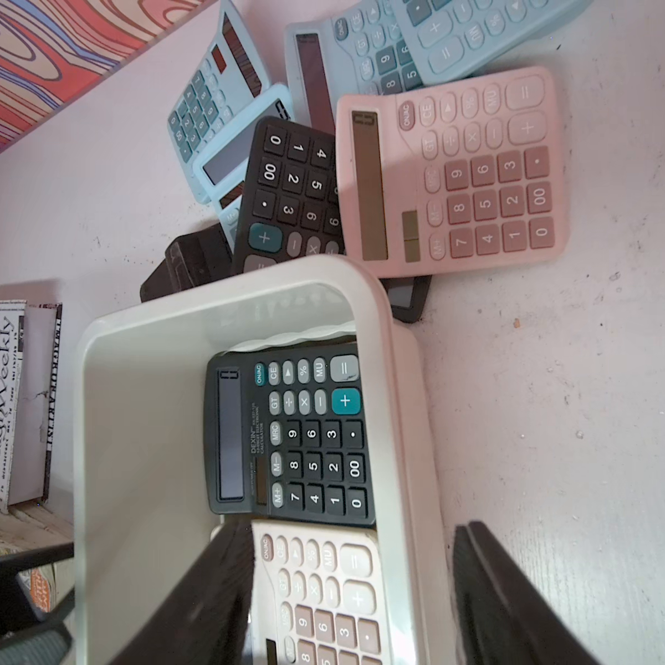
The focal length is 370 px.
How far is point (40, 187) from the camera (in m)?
0.565
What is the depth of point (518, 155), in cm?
24.5
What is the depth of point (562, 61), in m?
0.260
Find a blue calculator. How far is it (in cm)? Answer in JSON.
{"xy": [229, 81], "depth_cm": 36.4}
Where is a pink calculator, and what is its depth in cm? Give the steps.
Location: (450, 155)
Edges: (338, 187), (562, 161)
Span in pixels = √((562 - 338)² + (187 - 161)²) = 226 px
True span ≈ 14.8 cm
Distance from the camera = focal length × true span / span in pixels = 370 × 14.8 / 226 = 24.2 cm
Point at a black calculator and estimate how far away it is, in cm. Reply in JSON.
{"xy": [284, 405], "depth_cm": 29.0}
